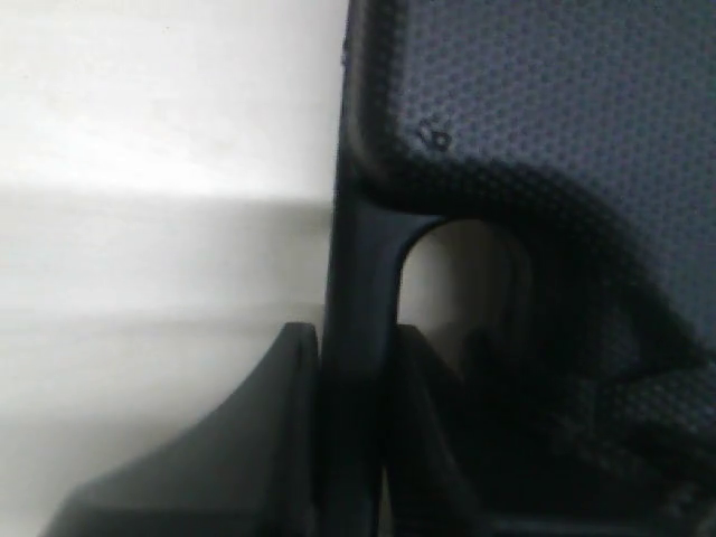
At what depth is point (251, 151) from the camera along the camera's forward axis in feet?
0.486

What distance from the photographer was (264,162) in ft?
0.487

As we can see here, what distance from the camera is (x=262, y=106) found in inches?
5.82

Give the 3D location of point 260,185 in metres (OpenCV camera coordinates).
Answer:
(-0.026, -0.016, 0.149)

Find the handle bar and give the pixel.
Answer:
(358, 281)

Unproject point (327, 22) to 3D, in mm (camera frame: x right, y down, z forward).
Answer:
(-8, -59, 148)

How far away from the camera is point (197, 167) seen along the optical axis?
5.79 inches

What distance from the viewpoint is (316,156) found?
0.149 m

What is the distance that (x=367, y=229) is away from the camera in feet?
0.346

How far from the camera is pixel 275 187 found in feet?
0.488

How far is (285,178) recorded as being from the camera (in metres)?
0.149
